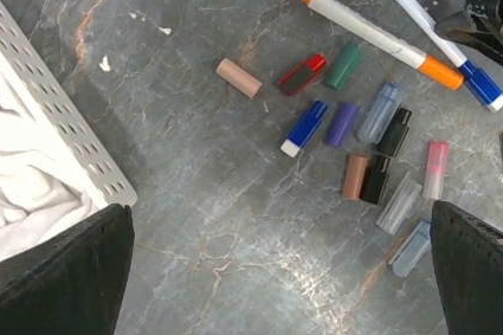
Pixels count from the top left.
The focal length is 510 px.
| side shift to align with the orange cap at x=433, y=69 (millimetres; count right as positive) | 103 |
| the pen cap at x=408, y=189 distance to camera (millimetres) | 354 |
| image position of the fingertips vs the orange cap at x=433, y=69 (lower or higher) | lower |
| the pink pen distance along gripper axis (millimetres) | 144 |
